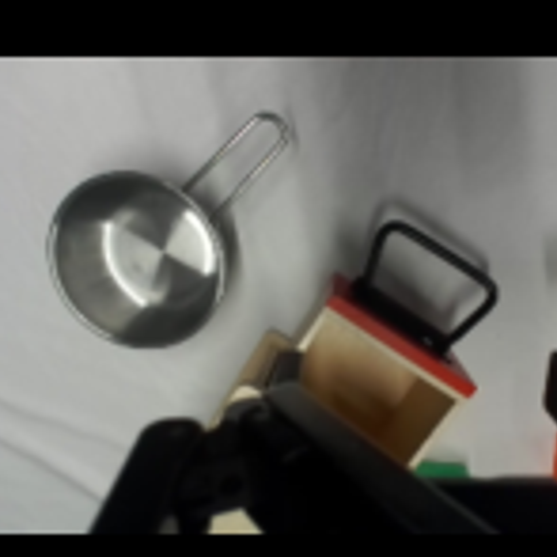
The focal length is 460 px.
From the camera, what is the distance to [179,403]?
433 mm

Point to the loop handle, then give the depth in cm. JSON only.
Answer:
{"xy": [433, 282], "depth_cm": 36.5}

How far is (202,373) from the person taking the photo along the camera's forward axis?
1.382 feet

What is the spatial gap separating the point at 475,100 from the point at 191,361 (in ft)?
1.041

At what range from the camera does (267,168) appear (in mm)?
369

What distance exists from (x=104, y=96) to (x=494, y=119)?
29.8 centimetres

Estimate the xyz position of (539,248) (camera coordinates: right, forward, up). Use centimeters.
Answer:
(20.7, 34.3, 2.5)

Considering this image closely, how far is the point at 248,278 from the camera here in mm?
393

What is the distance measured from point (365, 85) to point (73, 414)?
392 mm

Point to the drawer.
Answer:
[388, 369]

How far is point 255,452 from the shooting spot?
4.10 inches

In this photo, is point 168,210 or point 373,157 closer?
point 373,157

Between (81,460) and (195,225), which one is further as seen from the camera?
(81,460)

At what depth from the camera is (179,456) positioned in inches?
3.74

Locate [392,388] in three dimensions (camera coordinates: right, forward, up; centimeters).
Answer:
(9.8, 38.3, -9.5)

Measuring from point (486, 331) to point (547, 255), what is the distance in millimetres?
77

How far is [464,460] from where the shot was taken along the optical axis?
396 millimetres

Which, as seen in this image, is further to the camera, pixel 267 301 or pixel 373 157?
pixel 267 301

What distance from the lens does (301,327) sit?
0.372 m
